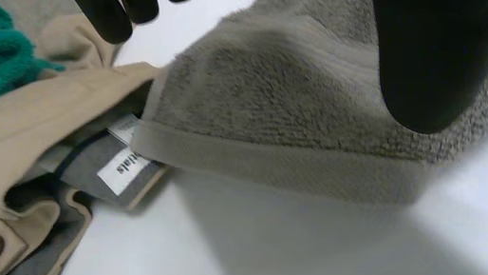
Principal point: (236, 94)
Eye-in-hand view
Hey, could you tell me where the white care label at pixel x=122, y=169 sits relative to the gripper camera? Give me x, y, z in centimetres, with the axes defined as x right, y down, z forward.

(-6.3, 4.2, 20.7)

